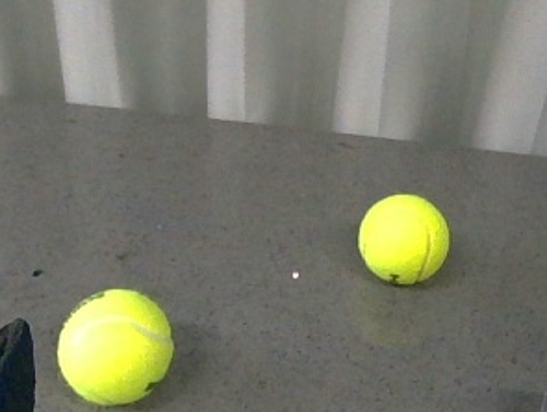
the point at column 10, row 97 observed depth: 31.8 in
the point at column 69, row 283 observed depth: 21.3 in
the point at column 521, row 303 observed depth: 21.7 in
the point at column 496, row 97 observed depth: 28.4 in
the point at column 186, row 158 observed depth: 27.9 in
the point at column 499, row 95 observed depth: 28.3 in
